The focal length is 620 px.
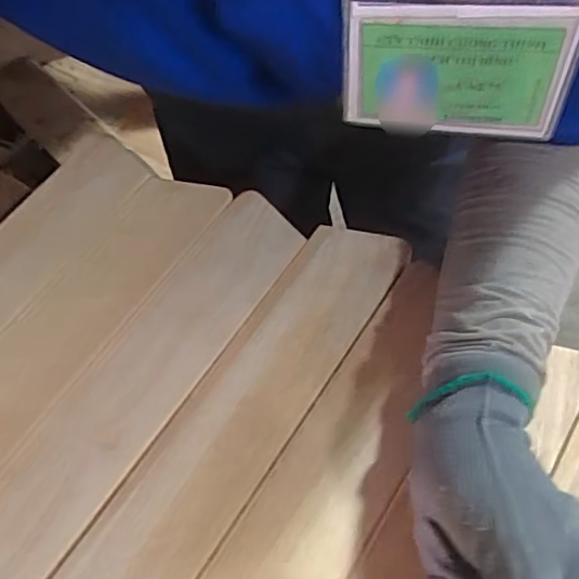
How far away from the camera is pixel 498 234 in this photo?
0.33 meters

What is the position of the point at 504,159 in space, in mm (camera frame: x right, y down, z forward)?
(123, -74, 345)

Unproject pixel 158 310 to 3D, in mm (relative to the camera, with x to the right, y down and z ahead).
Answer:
(-80, 12, 378)

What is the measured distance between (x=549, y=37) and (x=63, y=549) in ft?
1.05

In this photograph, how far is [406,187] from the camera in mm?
528

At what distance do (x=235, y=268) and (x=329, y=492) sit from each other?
150 mm

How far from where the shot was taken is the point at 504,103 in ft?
0.91

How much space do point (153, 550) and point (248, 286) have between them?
0.16m

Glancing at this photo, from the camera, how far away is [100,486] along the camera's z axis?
321mm

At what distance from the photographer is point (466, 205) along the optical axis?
360 mm

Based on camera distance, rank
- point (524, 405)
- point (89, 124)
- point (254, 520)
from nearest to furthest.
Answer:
point (524, 405), point (254, 520), point (89, 124)

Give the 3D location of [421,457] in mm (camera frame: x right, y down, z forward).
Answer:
(59, 74, 274)

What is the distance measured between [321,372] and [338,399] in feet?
0.06

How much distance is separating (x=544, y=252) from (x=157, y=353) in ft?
0.73

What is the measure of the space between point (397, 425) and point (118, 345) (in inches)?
6.57

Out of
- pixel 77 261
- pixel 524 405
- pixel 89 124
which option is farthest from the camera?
pixel 89 124

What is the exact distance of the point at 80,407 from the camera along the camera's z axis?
0.34 metres

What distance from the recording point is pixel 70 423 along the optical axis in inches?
13.33

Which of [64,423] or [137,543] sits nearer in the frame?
[137,543]

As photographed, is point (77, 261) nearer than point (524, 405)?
No

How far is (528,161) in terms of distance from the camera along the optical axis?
1.084 ft

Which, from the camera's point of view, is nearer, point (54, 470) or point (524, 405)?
point (524, 405)

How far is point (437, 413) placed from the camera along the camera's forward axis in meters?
0.28
